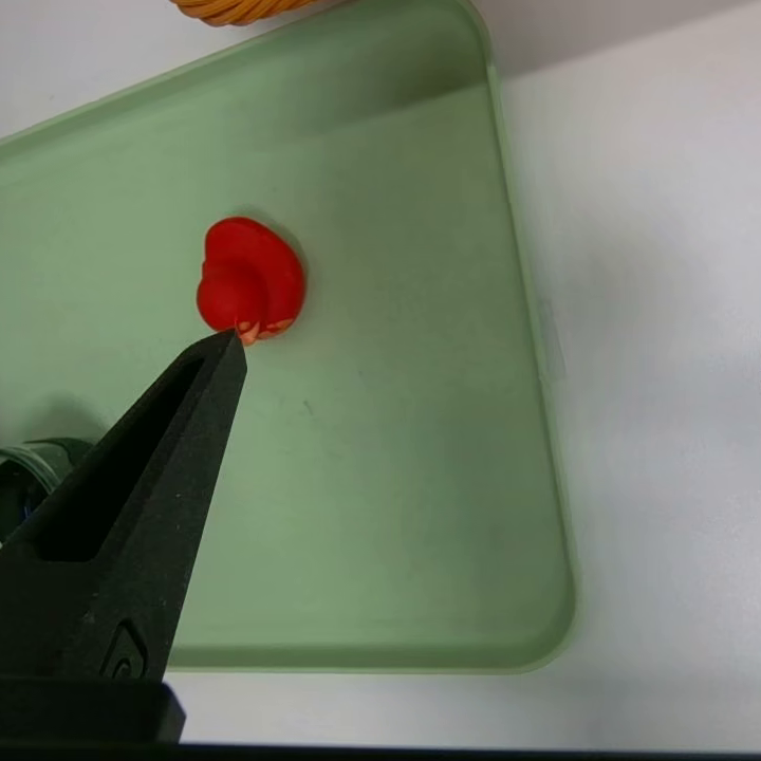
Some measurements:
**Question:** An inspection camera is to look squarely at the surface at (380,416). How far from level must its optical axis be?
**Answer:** ~90 deg

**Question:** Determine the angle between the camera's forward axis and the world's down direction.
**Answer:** ~26 deg

